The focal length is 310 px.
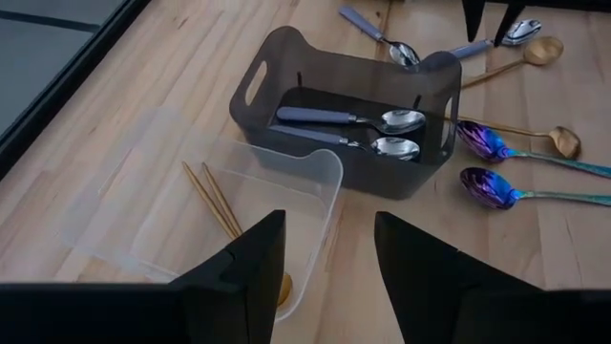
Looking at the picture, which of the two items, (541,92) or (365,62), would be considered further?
(541,92)

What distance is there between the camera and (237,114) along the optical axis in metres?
0.273

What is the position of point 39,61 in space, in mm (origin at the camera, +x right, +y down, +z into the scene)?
(-1511, -638, 1726)

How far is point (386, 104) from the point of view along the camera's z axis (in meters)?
0.369

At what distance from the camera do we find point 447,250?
7.5 cm

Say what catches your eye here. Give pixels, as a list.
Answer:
- clear tub [285, 182]

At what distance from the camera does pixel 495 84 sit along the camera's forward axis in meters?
0.379

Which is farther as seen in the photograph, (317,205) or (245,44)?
(245,44)

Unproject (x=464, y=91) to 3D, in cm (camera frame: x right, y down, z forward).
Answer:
(19.2, -10.2, 37.5)

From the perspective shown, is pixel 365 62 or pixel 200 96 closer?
pixel 365 62

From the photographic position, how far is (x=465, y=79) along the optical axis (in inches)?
15.14

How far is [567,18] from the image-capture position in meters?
0.432

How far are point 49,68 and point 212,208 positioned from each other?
2016 mm

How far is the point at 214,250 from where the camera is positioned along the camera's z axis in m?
0.291

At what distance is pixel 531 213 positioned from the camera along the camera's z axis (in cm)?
29.5

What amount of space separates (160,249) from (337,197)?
178mm

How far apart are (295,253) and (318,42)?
0.299 meters

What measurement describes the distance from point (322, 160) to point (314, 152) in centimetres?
1.0
